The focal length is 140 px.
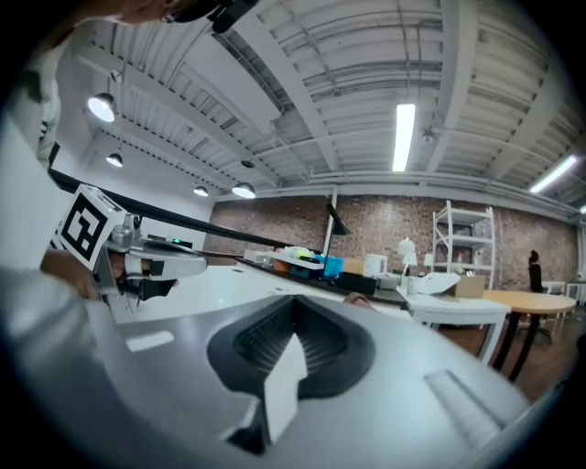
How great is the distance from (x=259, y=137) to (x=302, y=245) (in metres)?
2.60

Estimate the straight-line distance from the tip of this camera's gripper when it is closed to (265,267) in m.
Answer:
0.89

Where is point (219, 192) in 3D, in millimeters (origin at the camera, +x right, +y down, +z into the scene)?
(-3562, -1713, 5954)

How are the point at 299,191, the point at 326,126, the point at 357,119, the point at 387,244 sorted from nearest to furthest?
the point at 357,119
the point at 326,126
the point at 387,244
the point at 299,191

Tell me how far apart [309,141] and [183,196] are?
215.10 inches

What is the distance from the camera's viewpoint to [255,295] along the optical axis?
0.37 meters

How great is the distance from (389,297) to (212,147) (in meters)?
4.34

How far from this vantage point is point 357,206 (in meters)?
2.83

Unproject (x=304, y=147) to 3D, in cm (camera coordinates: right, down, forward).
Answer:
(20.2, -168.6, 262.9)

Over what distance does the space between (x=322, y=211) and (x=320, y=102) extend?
220.8cm

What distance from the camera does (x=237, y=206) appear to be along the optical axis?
5.08 metres

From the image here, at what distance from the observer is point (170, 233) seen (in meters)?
4.56

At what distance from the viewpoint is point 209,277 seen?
433 millimetres

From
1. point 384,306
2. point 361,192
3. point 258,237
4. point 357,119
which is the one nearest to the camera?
point 384,306

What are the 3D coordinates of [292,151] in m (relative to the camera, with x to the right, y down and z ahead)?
(-0.045, -1.595, 2.629)

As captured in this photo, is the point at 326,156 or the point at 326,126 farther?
the point at 326,156

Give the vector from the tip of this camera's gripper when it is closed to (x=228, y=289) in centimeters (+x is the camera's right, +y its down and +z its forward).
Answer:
(-19.2, 12.7, 26.7)

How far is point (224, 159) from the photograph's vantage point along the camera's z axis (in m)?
3.56

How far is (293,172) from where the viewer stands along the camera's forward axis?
3.68m

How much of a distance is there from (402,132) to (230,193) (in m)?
6.00

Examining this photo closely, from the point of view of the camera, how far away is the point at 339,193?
310.4 cm

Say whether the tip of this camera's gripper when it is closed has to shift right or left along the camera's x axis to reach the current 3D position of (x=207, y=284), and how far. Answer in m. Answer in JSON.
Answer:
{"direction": "left", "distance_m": 0.257}

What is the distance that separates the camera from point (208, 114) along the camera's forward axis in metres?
1.94

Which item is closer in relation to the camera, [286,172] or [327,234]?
[327,234]

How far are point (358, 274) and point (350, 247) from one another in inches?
85.03

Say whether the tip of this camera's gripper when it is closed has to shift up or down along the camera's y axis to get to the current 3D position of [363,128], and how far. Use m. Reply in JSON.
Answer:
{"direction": "up", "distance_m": 1.695}
